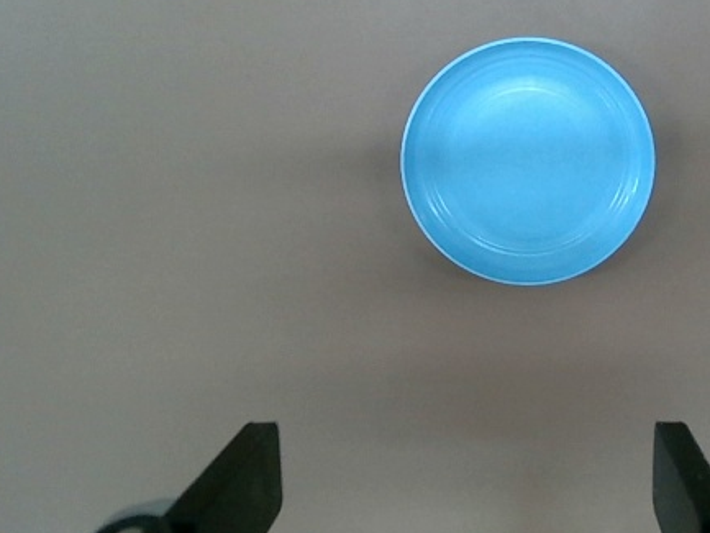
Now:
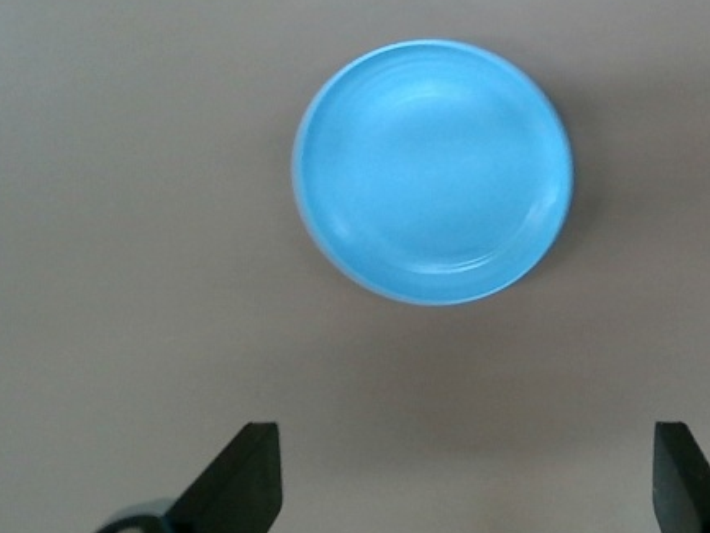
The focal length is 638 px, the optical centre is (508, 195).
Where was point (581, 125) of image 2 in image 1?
[665, 133]
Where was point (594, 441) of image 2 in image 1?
[635, 434]
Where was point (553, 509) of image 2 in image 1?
[587, 496]
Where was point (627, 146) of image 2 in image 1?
[704, 157]
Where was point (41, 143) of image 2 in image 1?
[166, 94]
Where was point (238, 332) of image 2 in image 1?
[318, 292]
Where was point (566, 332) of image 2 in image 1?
[624, 325]
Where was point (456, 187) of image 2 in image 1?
[544, 177]
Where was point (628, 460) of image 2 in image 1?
hidden
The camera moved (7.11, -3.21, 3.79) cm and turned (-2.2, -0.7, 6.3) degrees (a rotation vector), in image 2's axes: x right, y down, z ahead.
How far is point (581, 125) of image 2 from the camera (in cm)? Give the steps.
Match in image 1: (665, 133)
Lens distortion: small
Corrected for the turn = (665, 133) rotated by (2.2, 0.7, -6.3) degrees = (665, 91)
Shift in x = 665 - 581 = 84 px
Pixels from centre = 665 - 508 = 157 px
Depth = (focal length * move right - pixels from centre * move ahead) / shift = (638 * 7.11 - 157 * 3.79) / 84 = (4536.18 - 595.03) / 84 = 3941.15 / 84 = 46.9 cm
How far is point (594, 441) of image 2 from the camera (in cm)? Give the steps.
Match in image 1: (635, 434)
Lens distortion: small
Corrected for the turn = (635, 434) rotated by (2.2, 0.7, -6.3) degrees = (665, 392)
Shift in x = 665 - 594 = 71 px
Pixels from centre = 665 - 508 = 157 px
Depth = (focal length * move right - pixels from centre * move ahead) / shift = (638 * 7.11 - 157 * 3.79) / 71 = (4536.18 - 595.03) / 71 = 3941.15 / 71 = 55.5 cm
